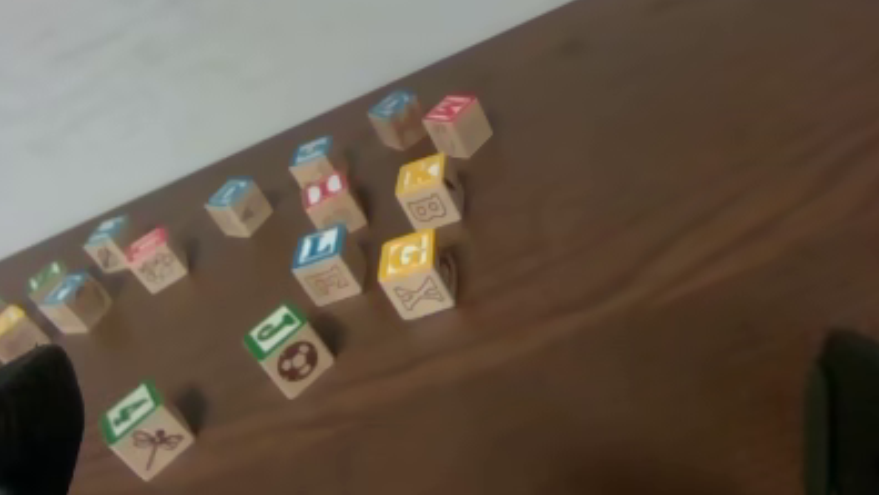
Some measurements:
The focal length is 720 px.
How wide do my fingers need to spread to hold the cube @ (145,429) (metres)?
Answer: Around 0.033 m across.
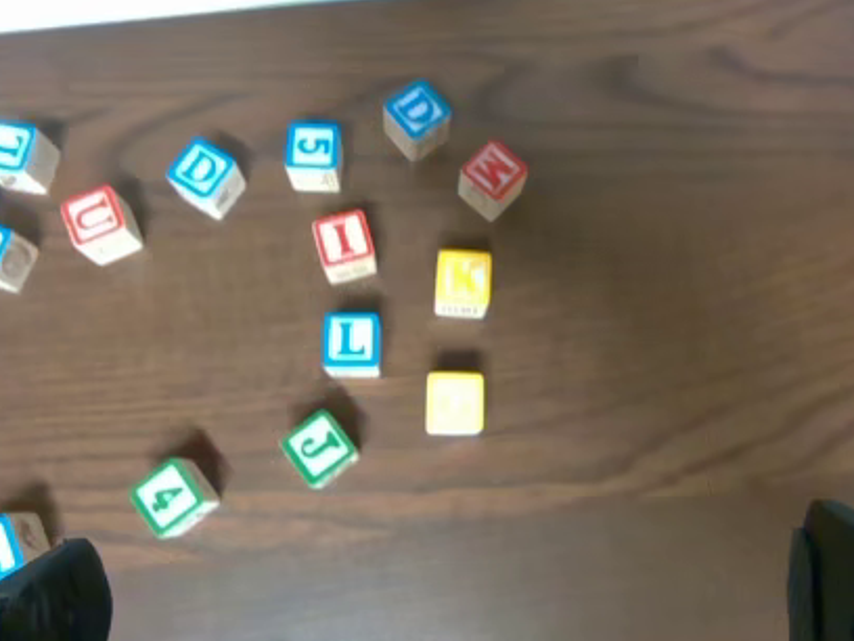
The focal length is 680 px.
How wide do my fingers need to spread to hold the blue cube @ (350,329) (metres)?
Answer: Around 0.032 m across.
